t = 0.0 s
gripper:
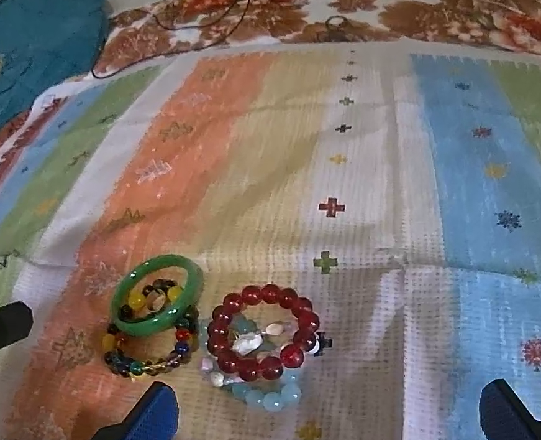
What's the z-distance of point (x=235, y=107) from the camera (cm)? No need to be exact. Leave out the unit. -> 44
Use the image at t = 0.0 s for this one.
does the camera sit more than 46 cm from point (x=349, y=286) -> No
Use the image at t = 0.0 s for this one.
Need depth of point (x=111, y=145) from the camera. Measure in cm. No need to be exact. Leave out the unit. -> 45
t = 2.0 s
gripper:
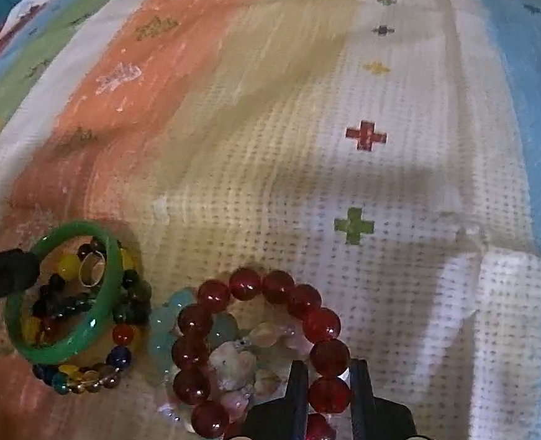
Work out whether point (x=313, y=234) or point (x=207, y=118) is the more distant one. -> point (x=207, y=118)
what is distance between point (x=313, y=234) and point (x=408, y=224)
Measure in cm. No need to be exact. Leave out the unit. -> 4
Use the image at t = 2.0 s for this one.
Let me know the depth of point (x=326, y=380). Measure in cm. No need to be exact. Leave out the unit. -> 11
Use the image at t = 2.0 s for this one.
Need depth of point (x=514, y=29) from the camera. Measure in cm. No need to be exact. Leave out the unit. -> 24
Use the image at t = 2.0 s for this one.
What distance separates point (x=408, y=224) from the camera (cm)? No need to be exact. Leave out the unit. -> 15
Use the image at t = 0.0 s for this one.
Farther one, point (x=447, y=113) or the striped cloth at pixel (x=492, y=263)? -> point (x=447, y=113)
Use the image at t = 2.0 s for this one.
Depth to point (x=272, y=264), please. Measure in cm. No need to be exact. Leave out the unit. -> 16
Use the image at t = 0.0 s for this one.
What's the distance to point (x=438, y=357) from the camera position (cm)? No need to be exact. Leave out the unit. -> 20
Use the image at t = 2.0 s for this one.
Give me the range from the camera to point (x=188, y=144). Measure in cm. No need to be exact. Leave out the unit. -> 21
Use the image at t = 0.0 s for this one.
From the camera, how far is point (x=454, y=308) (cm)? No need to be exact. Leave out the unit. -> 21
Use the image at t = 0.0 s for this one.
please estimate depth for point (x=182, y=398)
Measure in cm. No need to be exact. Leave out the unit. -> 22
